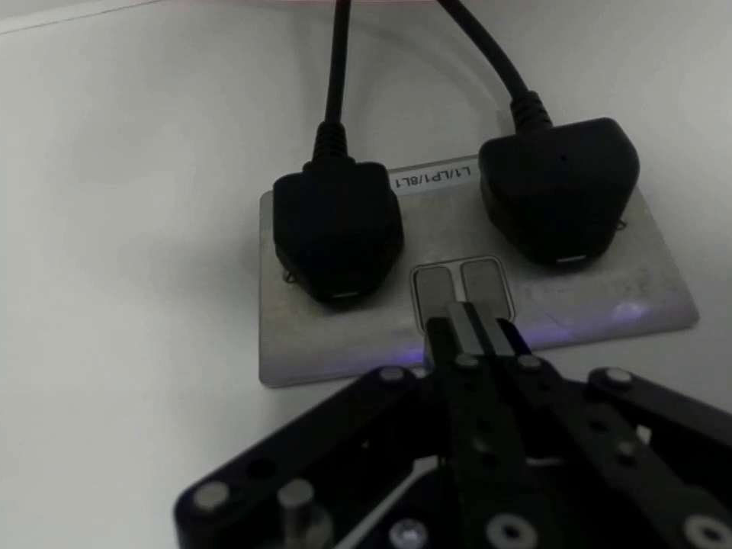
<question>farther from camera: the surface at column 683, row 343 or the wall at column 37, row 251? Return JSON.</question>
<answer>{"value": "wall at column 37, row 251"}</answer>
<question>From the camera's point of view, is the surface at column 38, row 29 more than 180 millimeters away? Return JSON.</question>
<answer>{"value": true}</answer>
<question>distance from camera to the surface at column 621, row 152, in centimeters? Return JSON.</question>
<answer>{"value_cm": 17.2}</answer>
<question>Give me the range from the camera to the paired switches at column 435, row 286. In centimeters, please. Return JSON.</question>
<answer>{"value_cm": 18.8}</answer>
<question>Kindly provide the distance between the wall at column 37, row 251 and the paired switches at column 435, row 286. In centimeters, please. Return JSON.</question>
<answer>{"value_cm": 17.2}</answer>
